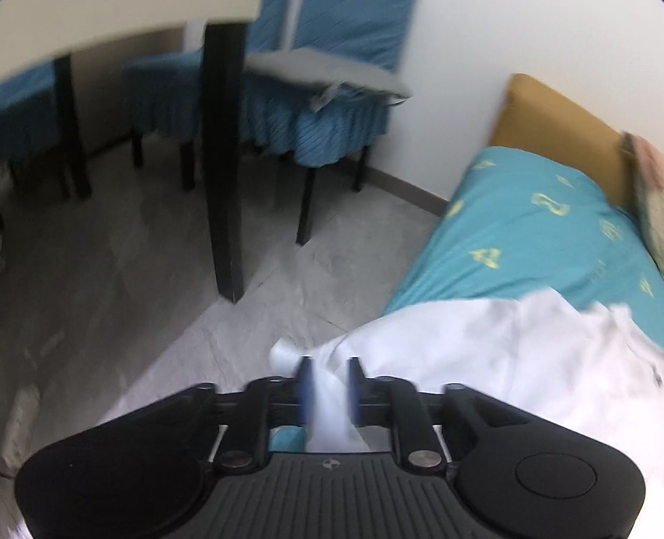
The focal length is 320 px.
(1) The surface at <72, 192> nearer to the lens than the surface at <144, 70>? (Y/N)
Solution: N
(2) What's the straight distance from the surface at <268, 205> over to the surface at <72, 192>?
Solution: 79.1 centimetres
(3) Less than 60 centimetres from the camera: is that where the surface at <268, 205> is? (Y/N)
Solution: N
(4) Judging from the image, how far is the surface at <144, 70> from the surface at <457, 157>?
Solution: 104.6 centimetres
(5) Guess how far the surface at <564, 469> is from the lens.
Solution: 4.4 centimetres
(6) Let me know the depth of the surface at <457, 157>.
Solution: 93.1 centimetres
